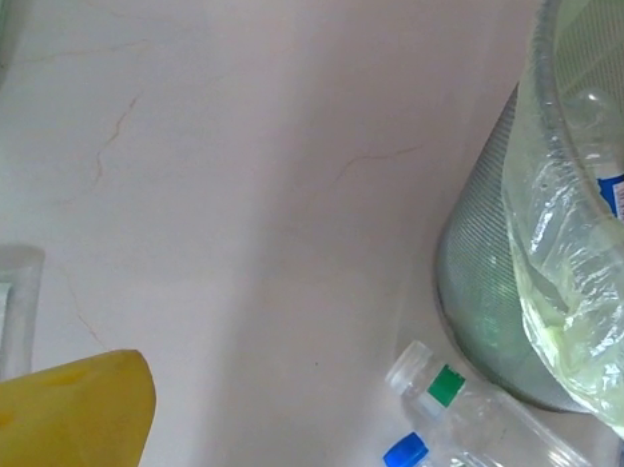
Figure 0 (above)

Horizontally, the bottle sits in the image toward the right.
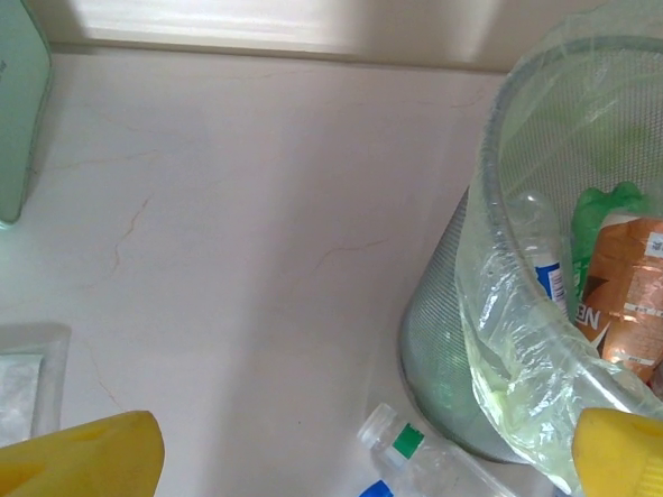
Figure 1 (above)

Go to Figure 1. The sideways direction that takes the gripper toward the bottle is right.
